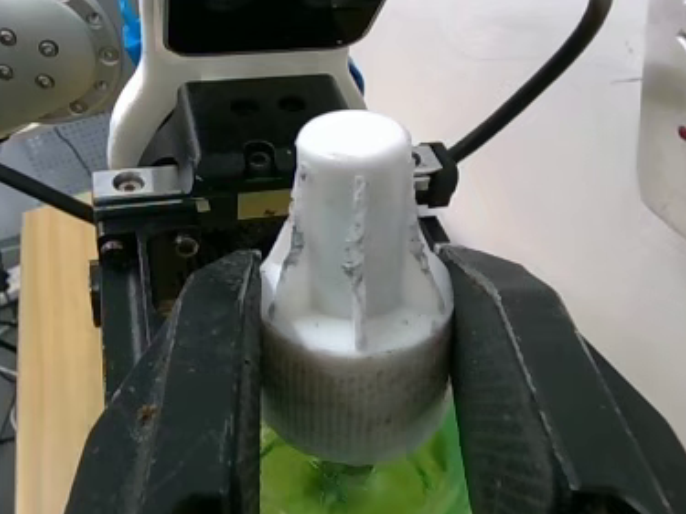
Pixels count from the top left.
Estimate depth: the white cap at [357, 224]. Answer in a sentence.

In camera coordinates, the white cap at [357, 224] has a depth of 3.2 in.

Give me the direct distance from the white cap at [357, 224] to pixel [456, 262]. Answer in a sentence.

The white cap at [357, 224] and pixel [456, 262] are 0.7 in apart.

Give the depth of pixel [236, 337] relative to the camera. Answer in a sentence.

The depth at pixel [236, 337] is 2.9 in.

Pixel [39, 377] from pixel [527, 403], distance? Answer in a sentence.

In the real scene, pixel [39, 377] and pixel [527, 403] are separated by 17.7 in, point to point.

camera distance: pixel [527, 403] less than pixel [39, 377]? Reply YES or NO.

YES

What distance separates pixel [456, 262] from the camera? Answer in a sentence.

From the viewpoint of this photo, pixel [456, 262] is 3.6 in away.

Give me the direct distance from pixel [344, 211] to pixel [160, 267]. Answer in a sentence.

The direct distance between pixel [344, 211] and pixel [160, 267] works out to 2.8 in.

